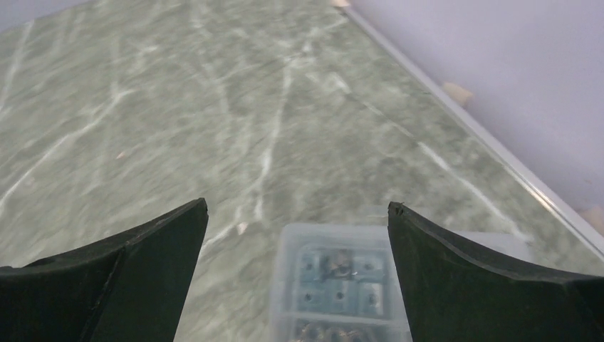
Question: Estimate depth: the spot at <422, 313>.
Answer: ~0.105 m

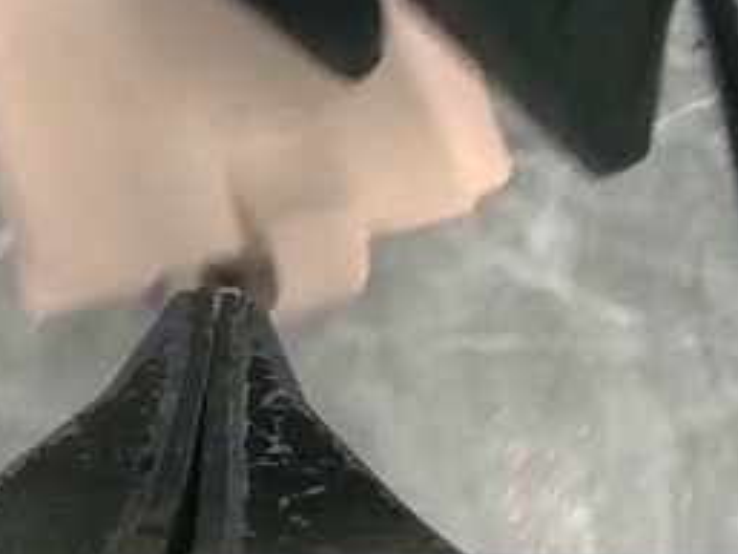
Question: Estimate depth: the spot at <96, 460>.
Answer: ~0.093 m

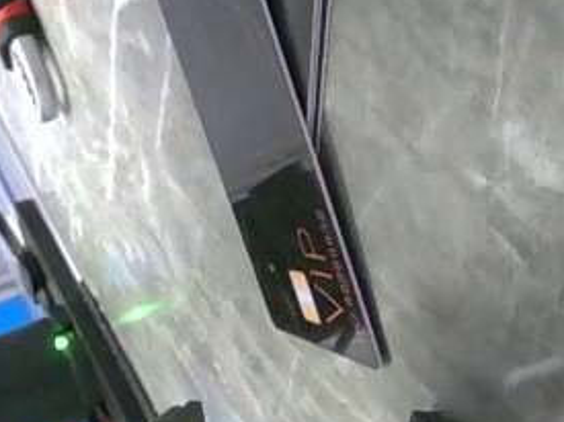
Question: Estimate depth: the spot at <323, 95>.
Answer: ~0.144 m

